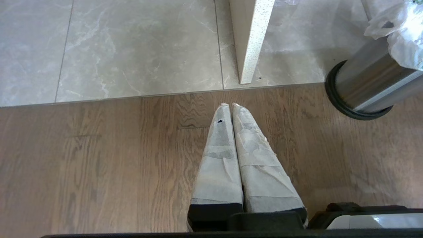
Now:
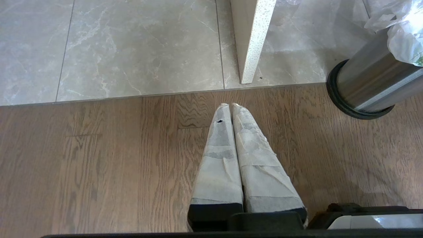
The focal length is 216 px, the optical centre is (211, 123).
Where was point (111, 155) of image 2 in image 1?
[111, 156]
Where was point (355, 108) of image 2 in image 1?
[353, 109]
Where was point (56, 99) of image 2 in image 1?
[55, 100]
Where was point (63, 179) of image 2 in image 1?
[62, 180]
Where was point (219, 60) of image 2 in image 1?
[218, 61]
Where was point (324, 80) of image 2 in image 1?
[322, 80]
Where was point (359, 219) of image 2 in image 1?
[357, 219]
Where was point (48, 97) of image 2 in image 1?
[47, 97]
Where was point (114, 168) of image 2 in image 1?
[113, 168]
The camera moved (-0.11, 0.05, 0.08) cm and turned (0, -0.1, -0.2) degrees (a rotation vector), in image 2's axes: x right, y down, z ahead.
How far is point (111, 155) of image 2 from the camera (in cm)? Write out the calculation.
Same point in image 1: (111, 156)
Lens distortion: small
With the camera's turn undone = (111, 156) rotated by (0, 0.1, 0.2) degrees = (111, 156)
Shift in y = 156 - 155 = 1 px, too small to triangulate
Depth by eye: about 70.5 cm
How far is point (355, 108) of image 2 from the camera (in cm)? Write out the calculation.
Same point in image 1: (353, 109)
Lens distortion: small
With the camera's turn undone = (353, 109) rotated by (0, 0.1, 0.2) degrees = (354, 109)
Shift in x = 354 - 355 = -1 px, too small to triangulate
Depth by eye: about 71.6 cm
